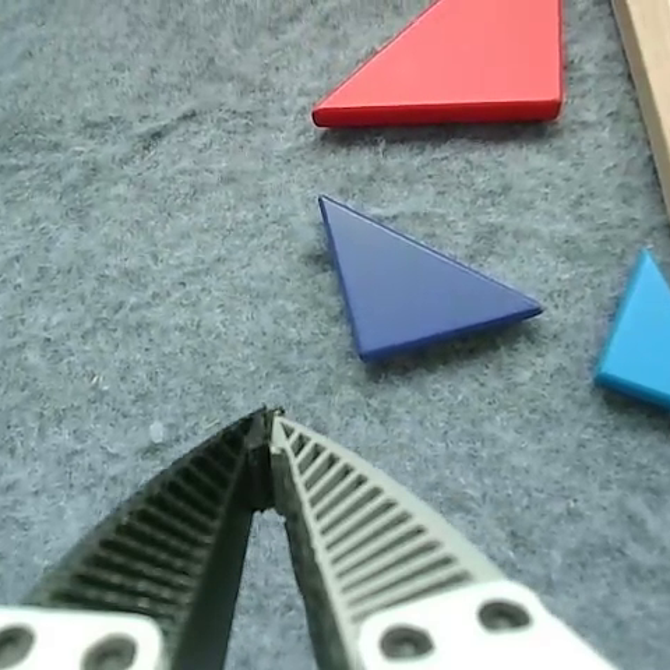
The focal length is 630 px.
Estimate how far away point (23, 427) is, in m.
0.185
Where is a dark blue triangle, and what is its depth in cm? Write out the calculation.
Position in the image: (409, 296)
Endpoints: (378, 358), (432, 250)
Size in the image = √((432 − 378)² + (358 − 250)²) = 121 px
True size ≈ 3.1 cm
Distance from the camera = focal length × true size / size in the image = 630 × 3.1 / 121 = 16.1 cm
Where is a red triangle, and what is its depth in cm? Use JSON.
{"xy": [475, 62], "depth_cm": 17.5}
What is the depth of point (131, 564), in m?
0.087
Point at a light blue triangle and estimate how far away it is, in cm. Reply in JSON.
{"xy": [658, 362], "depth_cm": 14.6}
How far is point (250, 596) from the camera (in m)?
0.160
